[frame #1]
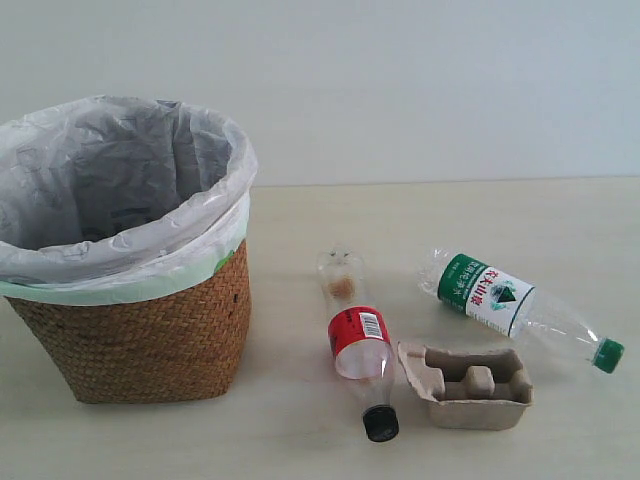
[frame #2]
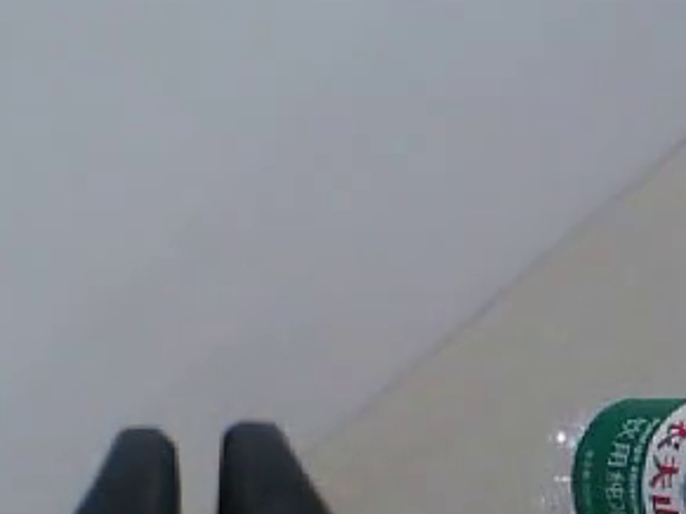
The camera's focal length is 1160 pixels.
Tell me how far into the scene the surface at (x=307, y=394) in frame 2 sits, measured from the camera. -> 78 cm
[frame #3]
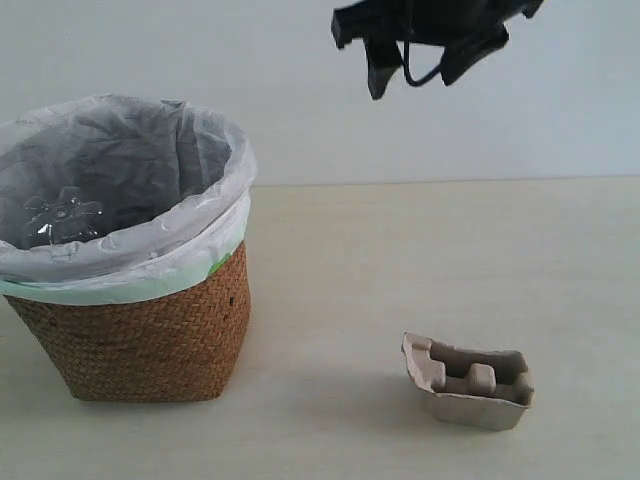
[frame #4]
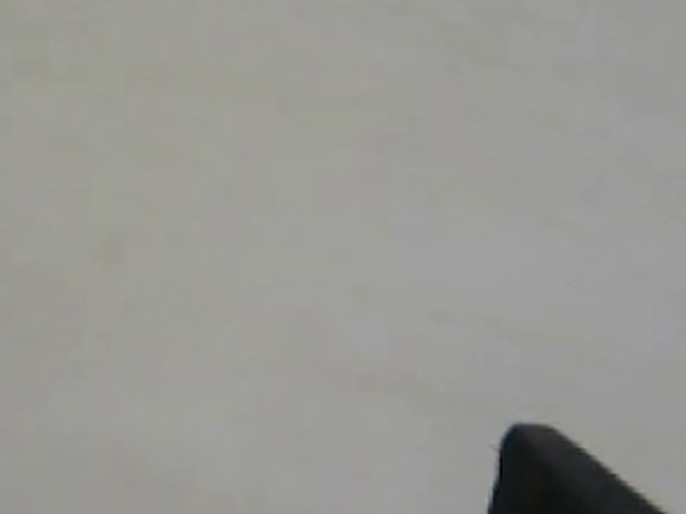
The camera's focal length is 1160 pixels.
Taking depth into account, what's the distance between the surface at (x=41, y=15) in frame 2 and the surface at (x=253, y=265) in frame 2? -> 20 cm
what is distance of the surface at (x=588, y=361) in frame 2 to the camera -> 61 cm
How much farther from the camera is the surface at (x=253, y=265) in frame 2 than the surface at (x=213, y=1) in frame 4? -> 32 cm
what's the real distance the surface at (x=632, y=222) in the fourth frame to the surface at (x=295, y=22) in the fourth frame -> 14 cm
